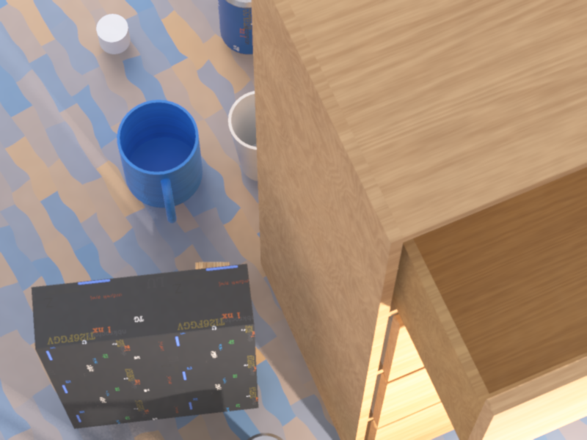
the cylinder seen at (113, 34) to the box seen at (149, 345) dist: 0.51 m
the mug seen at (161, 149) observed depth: 1.87 m
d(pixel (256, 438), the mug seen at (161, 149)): 0.40 m
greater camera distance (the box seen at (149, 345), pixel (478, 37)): the box seen at (149, 345)
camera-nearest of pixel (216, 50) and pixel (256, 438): pixel (256, 438)
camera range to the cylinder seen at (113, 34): 1.89 m
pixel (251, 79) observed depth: 1.90 m
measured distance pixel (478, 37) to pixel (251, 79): 0.76 m
